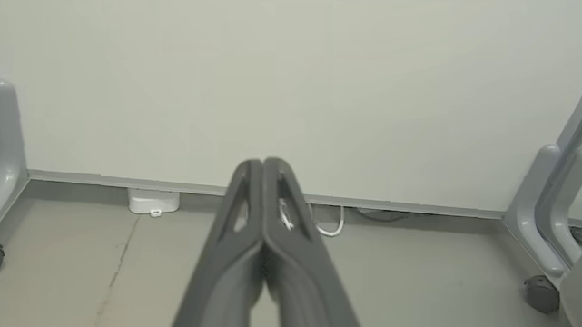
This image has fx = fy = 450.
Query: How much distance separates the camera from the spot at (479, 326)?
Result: 76.9cm.
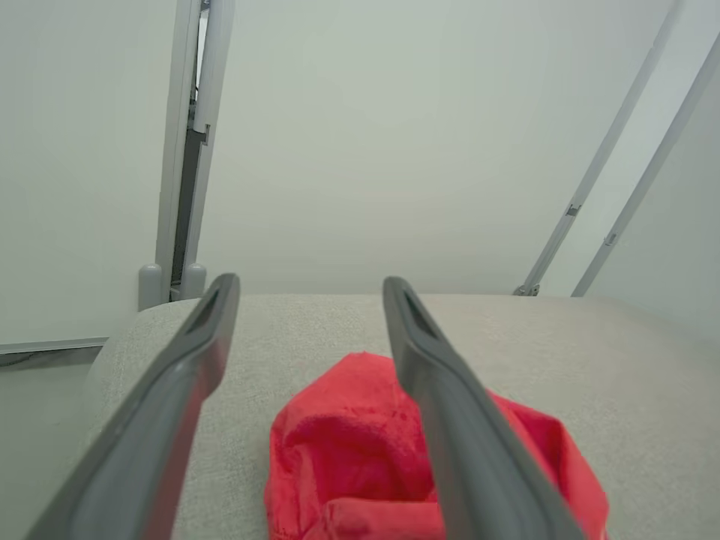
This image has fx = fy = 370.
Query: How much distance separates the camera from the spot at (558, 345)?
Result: 55.3cm.
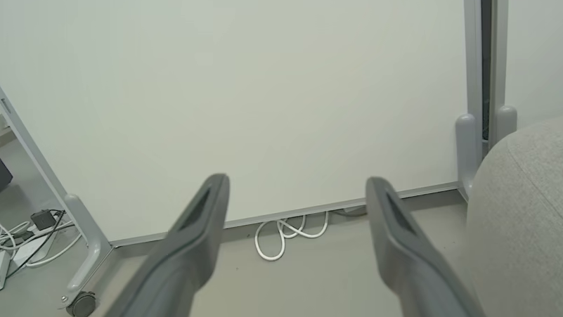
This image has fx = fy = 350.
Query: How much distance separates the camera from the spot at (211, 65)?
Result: 70.3cm.
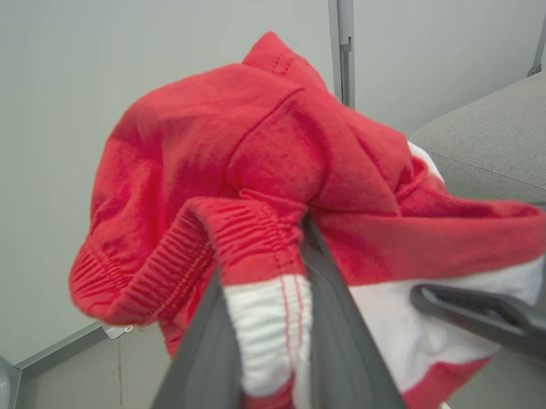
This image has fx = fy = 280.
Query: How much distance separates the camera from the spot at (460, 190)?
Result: 43.8cm.
